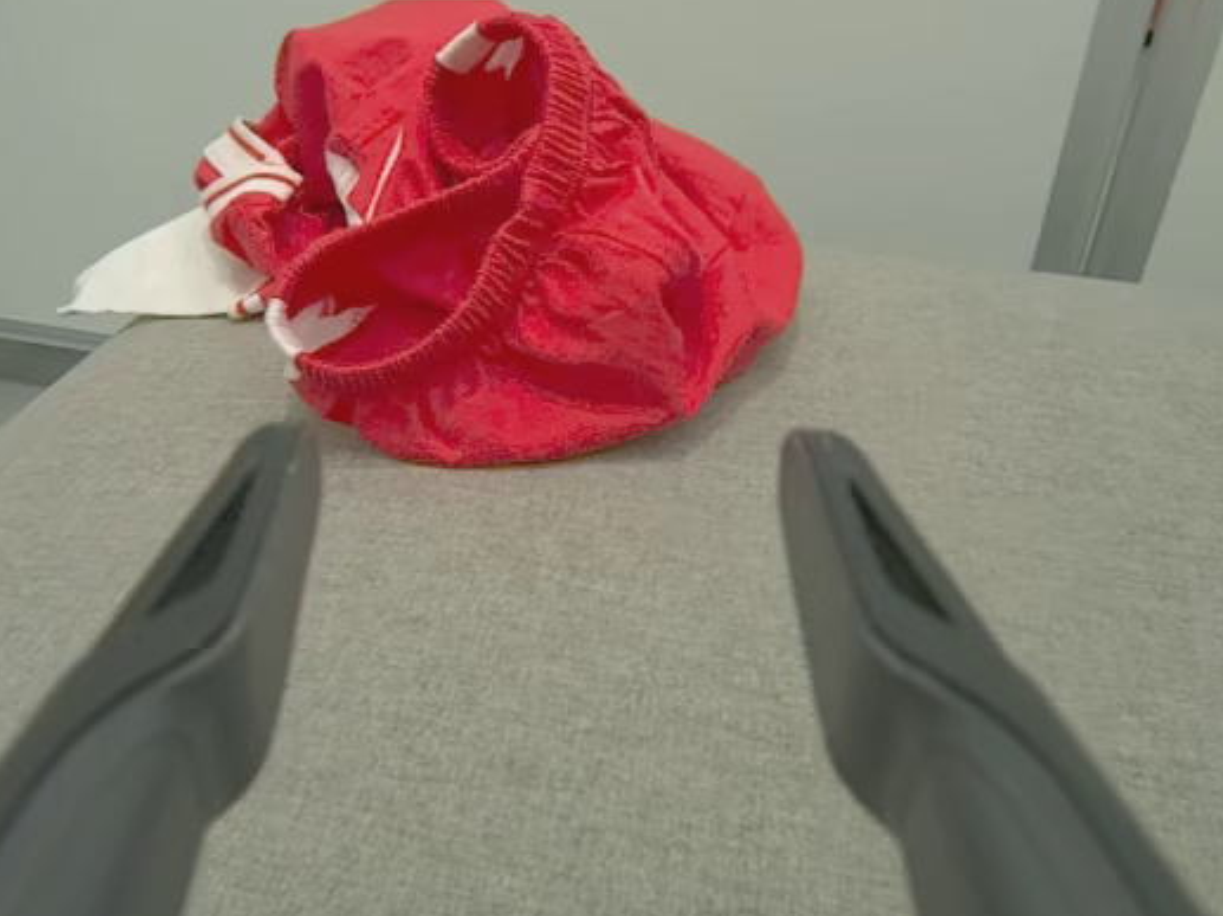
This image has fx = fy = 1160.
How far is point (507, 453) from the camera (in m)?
0.344
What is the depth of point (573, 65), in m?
0.351
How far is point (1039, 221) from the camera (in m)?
0.779
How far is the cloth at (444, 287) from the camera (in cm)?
35.9
